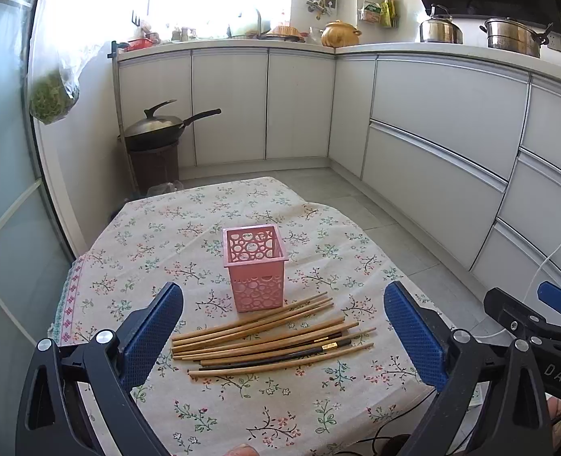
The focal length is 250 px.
Q: The pink perforated holder at (256, 267) is how far from the brown bin at (156, 166) (inches)? Answer in JSON.
A: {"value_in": 36.1}
Q: Please verify whether the lens is less than 5 in from the floral tablecloth at (204, 409). Answer in JSON.
A: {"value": false}
Q: I'm wondering how far the point at (302, 368) is from the point at (420, 145). Use inches. Answer in JSON.
A: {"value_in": 33.5}
Q: What depth does the camera see the pink perforated holder at (256, 267) at (inches)? Answer in JSON.
A: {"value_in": 11.6}
Q: which of the brown bin at (156, 166) and the point at (420, 145) does the camera see from farther away
Answer in JSON.
A: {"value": "brown bin at (156, 166)"}
